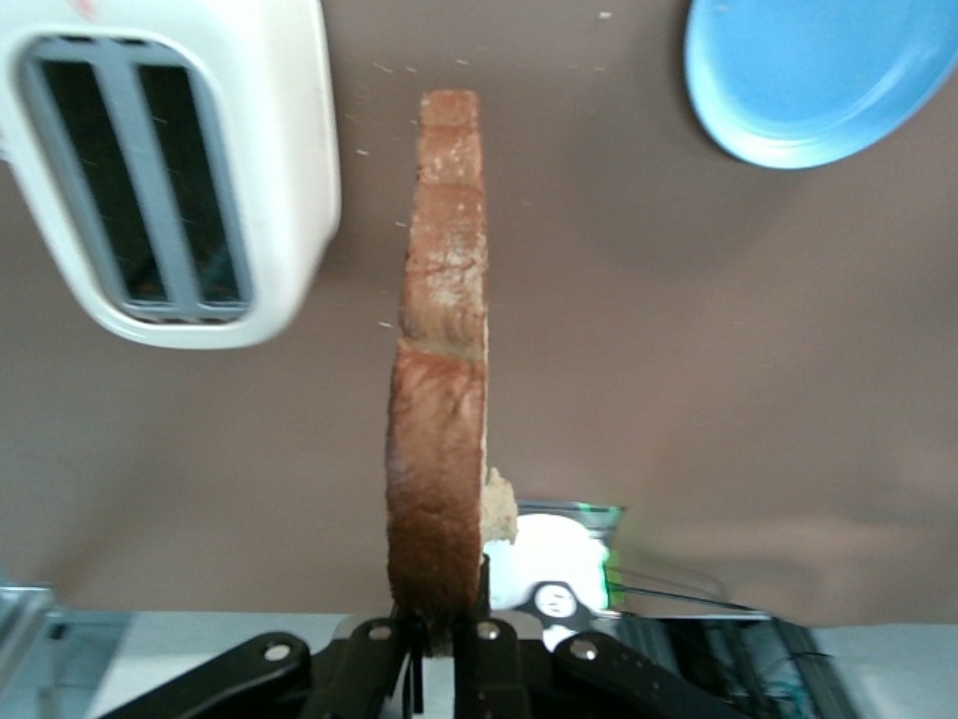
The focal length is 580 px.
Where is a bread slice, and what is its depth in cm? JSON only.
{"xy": [437, 397], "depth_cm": 10.4}
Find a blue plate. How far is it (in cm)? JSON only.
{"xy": [800, 83], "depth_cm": 42.2}
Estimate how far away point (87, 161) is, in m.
0.28
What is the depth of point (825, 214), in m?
0.50
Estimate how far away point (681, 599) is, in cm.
85.8
